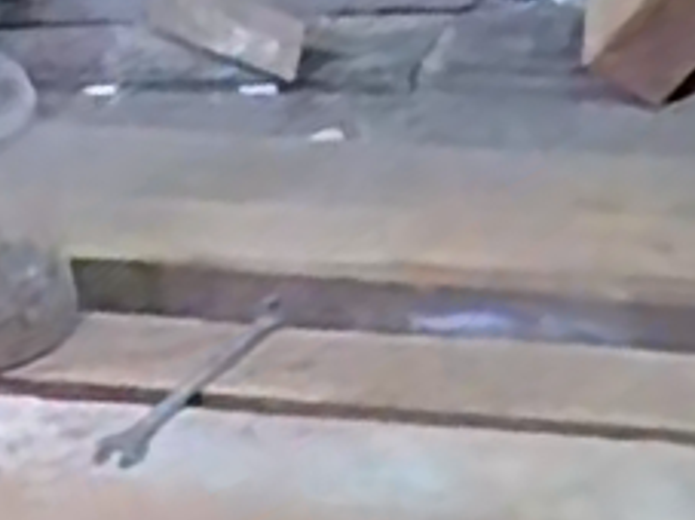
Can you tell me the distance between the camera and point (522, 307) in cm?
99.6

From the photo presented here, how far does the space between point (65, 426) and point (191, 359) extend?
8.1 centimetres

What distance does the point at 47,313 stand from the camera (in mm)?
965

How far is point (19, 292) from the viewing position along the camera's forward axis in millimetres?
960

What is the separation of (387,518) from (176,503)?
0.108 meters

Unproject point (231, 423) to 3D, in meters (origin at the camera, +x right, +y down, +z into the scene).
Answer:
(-0.061, 0.086, 0.897)

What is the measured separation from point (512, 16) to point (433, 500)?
2.599 feet

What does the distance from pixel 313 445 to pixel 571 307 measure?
19.6 cm

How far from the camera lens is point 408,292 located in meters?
1.006

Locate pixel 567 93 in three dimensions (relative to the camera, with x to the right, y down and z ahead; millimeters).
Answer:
(187, -141, 1442)

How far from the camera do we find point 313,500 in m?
0.844

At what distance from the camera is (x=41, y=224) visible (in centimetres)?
100.8

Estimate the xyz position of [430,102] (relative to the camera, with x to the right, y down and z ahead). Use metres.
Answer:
(0.071, -0.135, 1.461)

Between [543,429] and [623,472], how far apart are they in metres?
0.051

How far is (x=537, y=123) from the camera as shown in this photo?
1.445 meters

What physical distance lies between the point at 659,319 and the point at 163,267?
0.297 m

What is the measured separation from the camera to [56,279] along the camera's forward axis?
0.970 metres

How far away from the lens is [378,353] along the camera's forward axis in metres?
0.924
